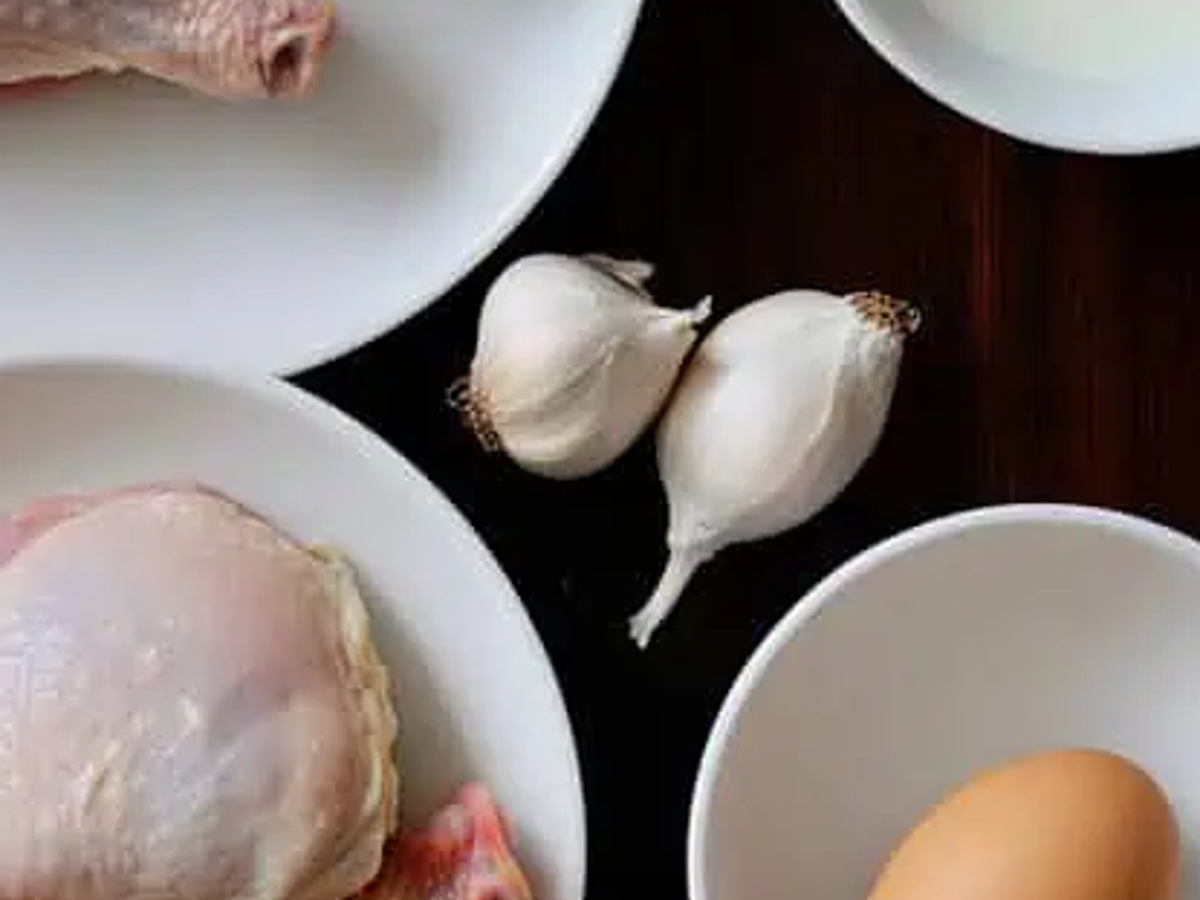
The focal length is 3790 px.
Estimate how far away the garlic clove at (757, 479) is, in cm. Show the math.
Endpoints: (819, 291), (641, 649)
Real size ~ 6.1 cm
Size in the image = sqrt((819 - 641)**2 + (649 - 291)**2) = 400 px
Depth = focal length * real size / size in the image = 3790 * 6.1 / 400 = 57.8 cm
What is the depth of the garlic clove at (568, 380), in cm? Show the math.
Endpoints: (632, 261), (524, 470)
Real size ~ 3.6 cm
Size in the image = sqrt((632 - 524)**2 + (470 - 261)**2) = 235 px
Depth = focal length * real size / size in the image = 3790 * 3.6 / 235 = 58.1 cm
